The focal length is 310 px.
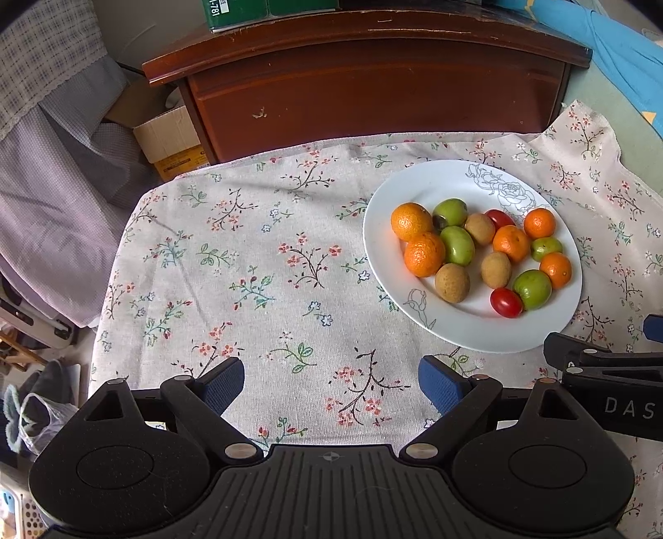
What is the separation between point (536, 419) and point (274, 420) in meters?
0.17

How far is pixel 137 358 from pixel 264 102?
0.879 feet

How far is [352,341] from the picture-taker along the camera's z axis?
218mm

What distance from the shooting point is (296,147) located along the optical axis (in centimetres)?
31.6

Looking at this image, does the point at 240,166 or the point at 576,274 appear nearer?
the point at 576,274

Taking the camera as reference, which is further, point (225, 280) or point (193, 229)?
point (193, 229)

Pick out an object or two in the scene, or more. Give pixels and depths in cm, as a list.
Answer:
- cardboard box (170, 137): 38.1 cm
- dark wooden cabinet (373, 91): 26.7 cm
- white plate (414, 182): 27.9 cm
- floral tablecloth (248, 257): 26.9 cm

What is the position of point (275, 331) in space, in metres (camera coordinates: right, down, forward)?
(-0.042, 0.034, 0.229)

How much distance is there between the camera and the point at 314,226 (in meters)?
0.28

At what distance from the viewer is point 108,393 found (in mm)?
75

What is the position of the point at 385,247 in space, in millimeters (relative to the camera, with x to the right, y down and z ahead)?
(43, -31, 241)

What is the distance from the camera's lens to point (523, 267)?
222 millimetres

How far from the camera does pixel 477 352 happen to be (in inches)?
7.98

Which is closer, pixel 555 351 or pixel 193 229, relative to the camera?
pixel 555 351

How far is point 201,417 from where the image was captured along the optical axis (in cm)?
7.2

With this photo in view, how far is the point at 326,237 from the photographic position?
10.58 inches

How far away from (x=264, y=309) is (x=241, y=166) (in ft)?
0.59

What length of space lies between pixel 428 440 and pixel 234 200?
0.30 m
